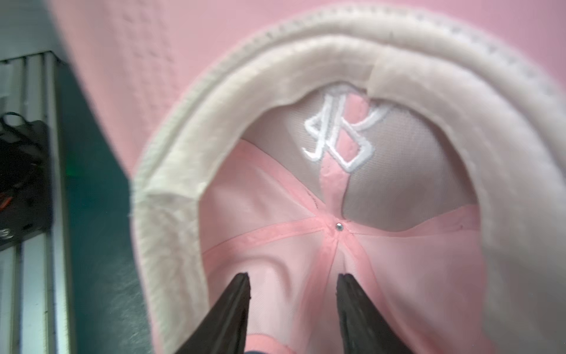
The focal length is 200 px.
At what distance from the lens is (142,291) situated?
0.24 metres

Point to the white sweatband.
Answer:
(172, 189)

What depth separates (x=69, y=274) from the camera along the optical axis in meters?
0.24

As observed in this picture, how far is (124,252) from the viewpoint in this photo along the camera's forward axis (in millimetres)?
261

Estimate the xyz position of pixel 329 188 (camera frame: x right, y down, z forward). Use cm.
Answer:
(2.7, 1.0, 13.5)

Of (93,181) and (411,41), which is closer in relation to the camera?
(411,41)

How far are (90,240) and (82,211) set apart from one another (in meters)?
0.05

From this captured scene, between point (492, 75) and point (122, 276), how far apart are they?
0.36 m

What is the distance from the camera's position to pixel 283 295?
152 millimetres

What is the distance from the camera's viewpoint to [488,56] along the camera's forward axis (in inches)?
1.93

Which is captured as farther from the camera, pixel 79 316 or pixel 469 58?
pixel 79 316

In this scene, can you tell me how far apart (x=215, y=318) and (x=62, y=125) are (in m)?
0.49

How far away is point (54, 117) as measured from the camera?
13.99 inches

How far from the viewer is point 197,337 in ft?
0.20

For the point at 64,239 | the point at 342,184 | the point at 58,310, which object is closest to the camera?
the point at 342,184

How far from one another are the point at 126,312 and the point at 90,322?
3.7cm

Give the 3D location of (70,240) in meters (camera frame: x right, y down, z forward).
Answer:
(-0.292, 0.085, 0.264)

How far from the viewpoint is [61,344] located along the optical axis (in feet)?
0.70
